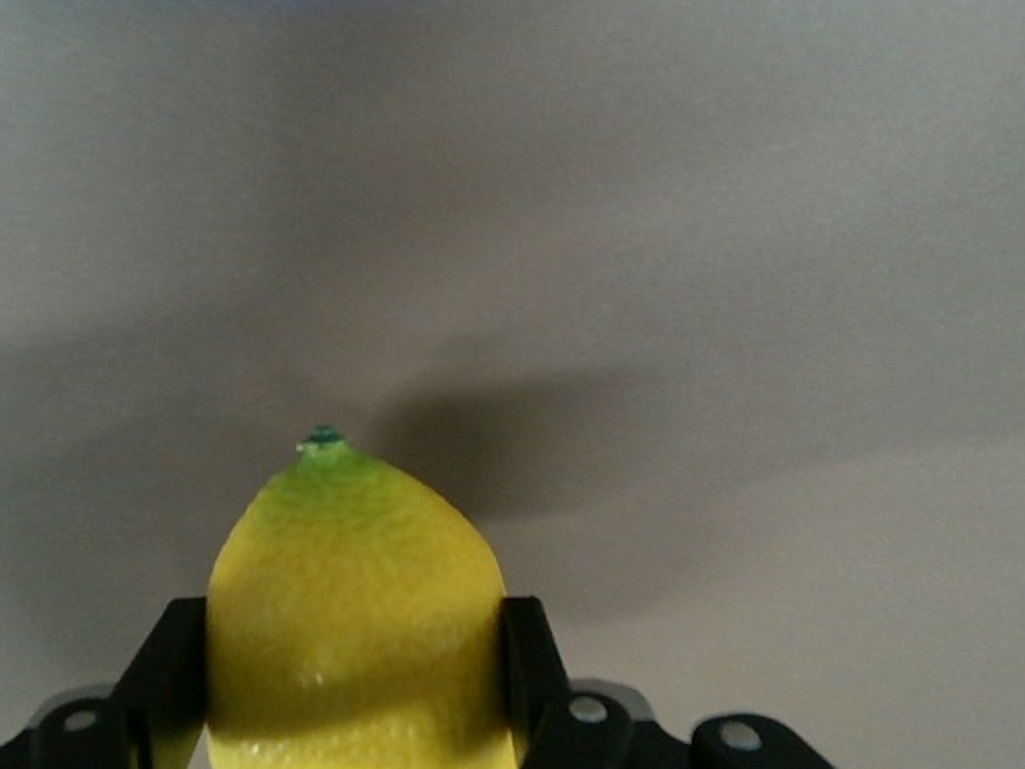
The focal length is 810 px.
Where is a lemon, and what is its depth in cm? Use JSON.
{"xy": [355, 590], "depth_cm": 13.2}
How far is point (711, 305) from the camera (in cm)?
16.7
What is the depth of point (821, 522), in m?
0.193
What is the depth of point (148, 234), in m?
0.167
